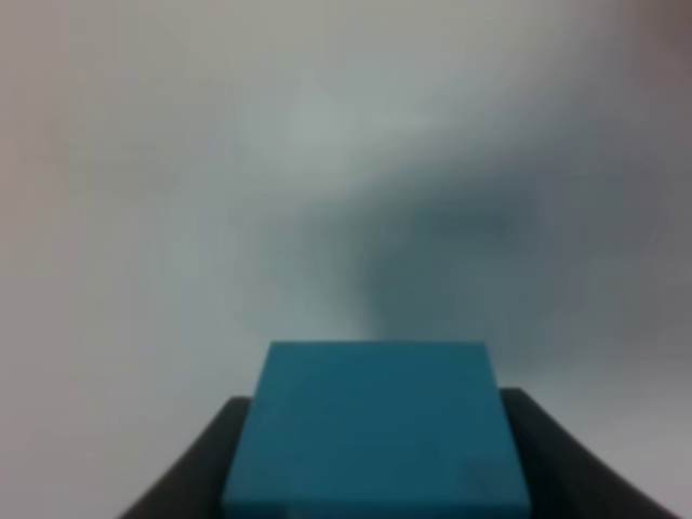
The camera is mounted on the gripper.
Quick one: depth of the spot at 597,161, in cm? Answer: about 14.8 centimetres
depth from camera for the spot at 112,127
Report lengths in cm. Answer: about 17.1 centimetres
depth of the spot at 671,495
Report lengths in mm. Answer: about 169 millimetres
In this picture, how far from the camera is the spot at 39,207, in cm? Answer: about 18.2 centimetres
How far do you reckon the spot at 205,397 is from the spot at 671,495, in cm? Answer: about 12.8 centimetres
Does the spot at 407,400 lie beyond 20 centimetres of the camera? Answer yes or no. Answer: no
